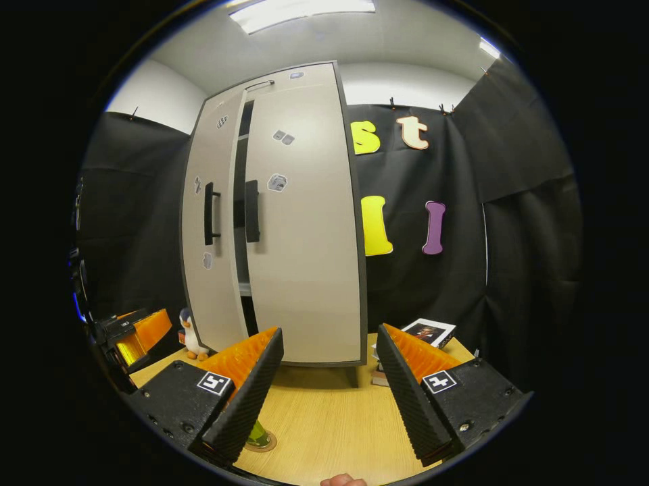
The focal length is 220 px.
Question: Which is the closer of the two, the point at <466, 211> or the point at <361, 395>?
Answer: The point at <361, 395>

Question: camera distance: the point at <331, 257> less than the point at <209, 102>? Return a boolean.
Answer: True

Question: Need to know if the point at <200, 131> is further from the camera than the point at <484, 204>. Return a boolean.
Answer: False

